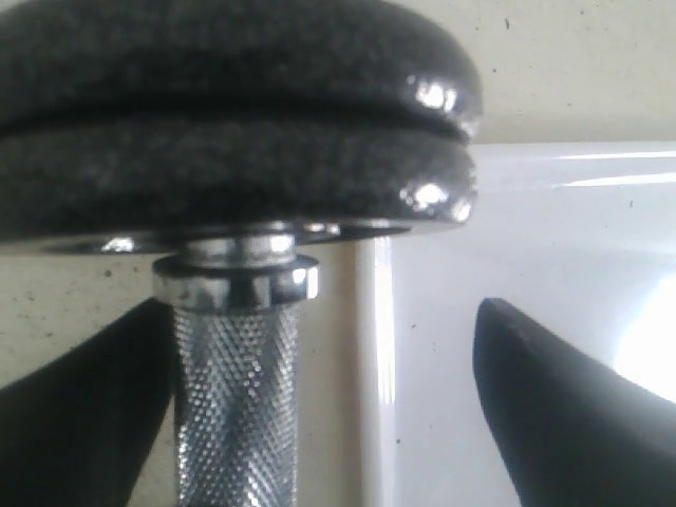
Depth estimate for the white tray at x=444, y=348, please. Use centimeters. Its depth is about 19 cm.
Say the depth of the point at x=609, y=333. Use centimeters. It's about 24 cm away.
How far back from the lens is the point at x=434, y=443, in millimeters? About 193 mm.
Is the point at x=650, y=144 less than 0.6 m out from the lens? Yes.
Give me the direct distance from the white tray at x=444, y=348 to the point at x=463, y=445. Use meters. Roughly 0.04 m in a straight line.
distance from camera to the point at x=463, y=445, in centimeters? Estimated at 20 cm.
